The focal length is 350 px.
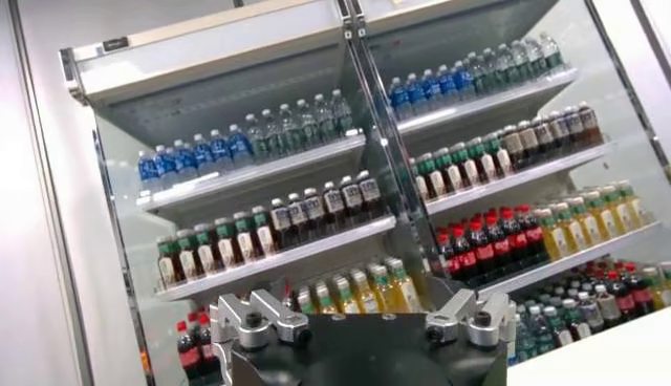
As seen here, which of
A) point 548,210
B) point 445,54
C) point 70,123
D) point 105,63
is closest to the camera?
point 105,63

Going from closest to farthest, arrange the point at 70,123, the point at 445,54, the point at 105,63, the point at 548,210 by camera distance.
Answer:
the point at 105,63 < the point at 548,210 < the point at 445,54 < the point at 70,123

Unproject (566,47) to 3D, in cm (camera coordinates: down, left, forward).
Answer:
(-65.7, -100.6, 149.3)

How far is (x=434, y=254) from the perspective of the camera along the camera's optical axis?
1173 millimetres

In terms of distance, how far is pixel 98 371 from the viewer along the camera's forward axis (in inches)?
67.91

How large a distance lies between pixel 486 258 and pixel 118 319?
1.797m

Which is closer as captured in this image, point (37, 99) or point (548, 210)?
point (548, 210)

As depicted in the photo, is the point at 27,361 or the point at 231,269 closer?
the point at 231,269

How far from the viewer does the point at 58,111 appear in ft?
6.336

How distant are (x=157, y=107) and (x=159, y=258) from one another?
580 millimetres

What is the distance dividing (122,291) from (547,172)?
6.843 feet

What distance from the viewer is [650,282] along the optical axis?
1288mm

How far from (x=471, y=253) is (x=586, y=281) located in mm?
537

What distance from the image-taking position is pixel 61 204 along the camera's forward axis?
184.7 centimetres

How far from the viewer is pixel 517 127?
142.1 cm

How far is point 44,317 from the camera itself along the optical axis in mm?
1763

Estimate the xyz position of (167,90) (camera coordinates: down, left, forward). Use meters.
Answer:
(-0.405, 0.635, 1.294)

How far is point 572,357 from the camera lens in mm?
503

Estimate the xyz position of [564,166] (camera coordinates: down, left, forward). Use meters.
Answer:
(-0.130, -0.916, 1.374)

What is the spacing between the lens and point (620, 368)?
445 millimetres

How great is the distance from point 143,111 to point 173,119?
0.116m

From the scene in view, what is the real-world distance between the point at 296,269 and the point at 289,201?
366 millimetres

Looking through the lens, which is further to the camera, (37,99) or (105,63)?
(37,99)
